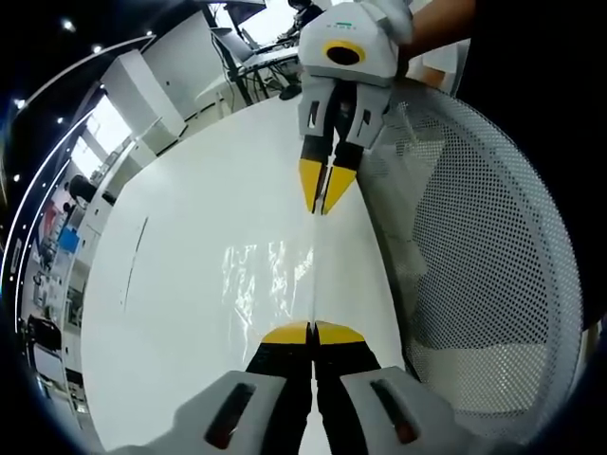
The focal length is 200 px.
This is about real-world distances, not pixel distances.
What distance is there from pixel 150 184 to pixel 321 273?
0.795 meters

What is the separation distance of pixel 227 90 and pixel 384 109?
2.149m

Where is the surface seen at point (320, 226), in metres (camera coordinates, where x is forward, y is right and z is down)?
(0.287, 0.015, -0.005)

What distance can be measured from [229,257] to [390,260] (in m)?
0.242

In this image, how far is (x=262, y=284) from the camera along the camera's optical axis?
264 mm

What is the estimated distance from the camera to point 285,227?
0.302m

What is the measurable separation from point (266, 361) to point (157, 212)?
592 millimetres

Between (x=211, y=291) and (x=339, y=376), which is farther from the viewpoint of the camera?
(x=211, y=291)

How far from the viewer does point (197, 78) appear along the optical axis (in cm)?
270.9

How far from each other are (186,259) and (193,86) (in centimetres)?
443.5

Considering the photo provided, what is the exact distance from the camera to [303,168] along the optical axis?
178 mm

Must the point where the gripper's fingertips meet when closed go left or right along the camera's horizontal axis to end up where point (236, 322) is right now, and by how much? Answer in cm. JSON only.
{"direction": "left", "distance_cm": 9.8}

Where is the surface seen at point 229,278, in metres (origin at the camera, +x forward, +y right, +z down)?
(0.284, -0.121, 0.074)

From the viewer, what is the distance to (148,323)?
28.2cm

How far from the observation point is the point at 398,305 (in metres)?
0.225

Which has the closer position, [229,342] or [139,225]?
[229,342]

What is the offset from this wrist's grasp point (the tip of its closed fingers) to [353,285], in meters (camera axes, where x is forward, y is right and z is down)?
(0.107, 0.055, 0.017)

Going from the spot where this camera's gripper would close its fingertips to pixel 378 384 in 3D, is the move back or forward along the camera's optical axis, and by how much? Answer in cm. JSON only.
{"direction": "back", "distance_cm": 7.1}

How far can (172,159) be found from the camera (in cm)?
65.2

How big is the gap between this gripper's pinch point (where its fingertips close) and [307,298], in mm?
119

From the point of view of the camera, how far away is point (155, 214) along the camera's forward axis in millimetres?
468

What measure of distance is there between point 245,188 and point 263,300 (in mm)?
228

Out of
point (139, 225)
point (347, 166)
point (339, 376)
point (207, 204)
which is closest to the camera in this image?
point (339, 376)

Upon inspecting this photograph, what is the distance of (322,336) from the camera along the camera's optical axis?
0.297 feet

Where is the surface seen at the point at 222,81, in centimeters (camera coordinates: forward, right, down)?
(144.0, -85.6, -145.5)

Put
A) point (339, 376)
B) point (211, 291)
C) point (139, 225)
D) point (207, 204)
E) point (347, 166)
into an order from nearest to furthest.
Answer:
1. point (339, 376)
2. point (347, 166)
3. point (211, 291)
4. point (207, 204)
5. point (139, 225)

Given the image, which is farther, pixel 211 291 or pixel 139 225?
pixel 139 225
